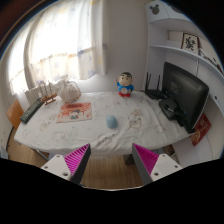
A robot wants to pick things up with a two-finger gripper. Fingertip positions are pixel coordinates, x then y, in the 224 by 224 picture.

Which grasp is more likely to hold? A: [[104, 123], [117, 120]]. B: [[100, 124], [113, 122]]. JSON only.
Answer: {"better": "A", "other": "finger_hits_object"}

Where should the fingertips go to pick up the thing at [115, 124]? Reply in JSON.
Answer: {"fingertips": [[104, 122], [118, 122]]}

